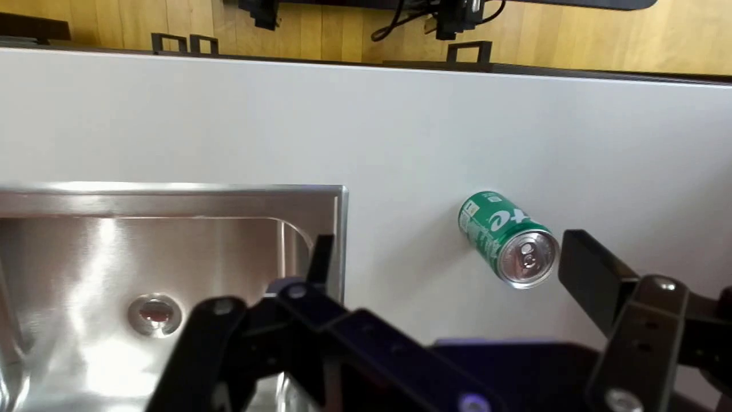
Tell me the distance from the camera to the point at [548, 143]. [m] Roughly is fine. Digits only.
0.42

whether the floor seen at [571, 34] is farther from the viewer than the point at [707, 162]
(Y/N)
Y

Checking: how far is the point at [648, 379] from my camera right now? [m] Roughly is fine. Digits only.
0.08

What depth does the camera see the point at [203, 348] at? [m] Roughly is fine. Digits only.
0.09

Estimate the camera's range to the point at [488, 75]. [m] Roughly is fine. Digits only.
0.39

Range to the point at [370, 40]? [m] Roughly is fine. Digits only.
1.22

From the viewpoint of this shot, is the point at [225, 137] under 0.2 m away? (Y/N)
N

